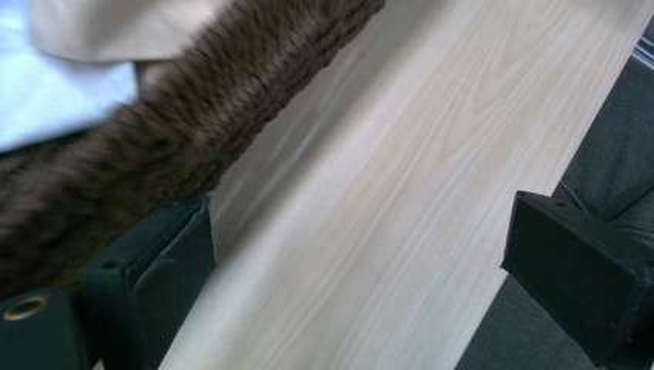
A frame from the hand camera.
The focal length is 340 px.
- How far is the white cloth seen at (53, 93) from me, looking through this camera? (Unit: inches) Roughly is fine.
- 7in.
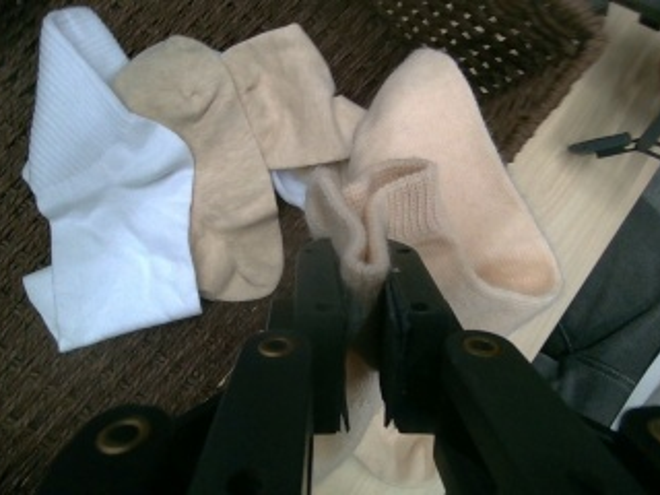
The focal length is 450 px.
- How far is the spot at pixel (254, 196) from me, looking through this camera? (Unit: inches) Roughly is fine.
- 10in.
